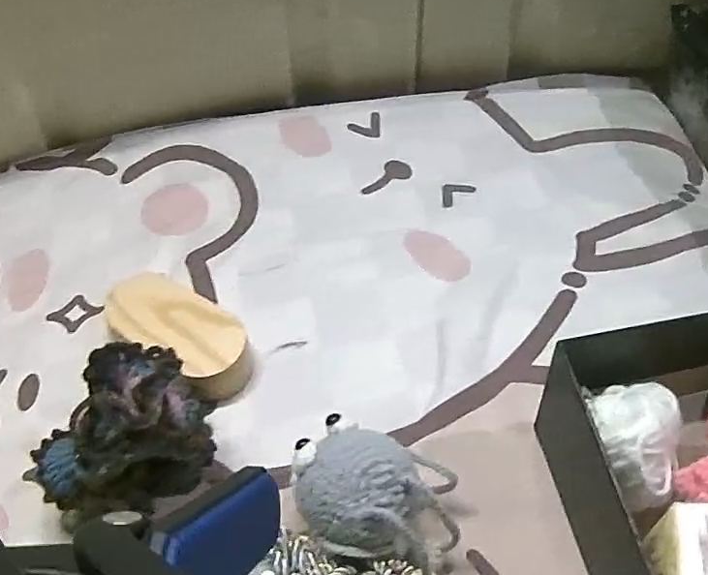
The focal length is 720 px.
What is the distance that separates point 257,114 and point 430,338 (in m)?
0.222

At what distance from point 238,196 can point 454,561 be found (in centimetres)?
26.7

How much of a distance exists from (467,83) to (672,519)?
0.372 metres

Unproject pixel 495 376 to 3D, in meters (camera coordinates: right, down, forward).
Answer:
(0.072, 0.046, 0.365)

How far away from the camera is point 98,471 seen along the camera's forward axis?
0.286 meters

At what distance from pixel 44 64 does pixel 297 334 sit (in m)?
0.261

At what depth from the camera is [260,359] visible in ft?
1.252

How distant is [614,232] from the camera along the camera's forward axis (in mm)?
427

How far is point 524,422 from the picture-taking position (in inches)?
13.62

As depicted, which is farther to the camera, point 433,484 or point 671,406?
point 433,484

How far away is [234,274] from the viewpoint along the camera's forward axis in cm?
42.1

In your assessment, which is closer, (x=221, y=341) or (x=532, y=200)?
(x=221, y=341)

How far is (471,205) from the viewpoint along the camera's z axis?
17.66 inches

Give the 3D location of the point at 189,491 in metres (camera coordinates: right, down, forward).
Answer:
(-0.083, 0.096, 0.335)

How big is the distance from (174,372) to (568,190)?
283mm

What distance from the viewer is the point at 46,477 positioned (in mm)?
298

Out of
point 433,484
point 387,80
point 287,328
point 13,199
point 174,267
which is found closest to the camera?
point 433,484

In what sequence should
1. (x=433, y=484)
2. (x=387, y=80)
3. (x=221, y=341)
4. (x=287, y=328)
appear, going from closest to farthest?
(x=433, y=484)
(x=221, y=341)
(x=287, y=328)
(x=387, y=80)

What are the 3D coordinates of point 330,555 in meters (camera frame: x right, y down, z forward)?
(-0.013, 0.108, 0.282)

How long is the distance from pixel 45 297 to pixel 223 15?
0.210m

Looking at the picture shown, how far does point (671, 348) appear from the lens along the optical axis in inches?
12.40

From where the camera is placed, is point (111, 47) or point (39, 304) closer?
point (39, 304)

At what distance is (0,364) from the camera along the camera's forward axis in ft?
1.277
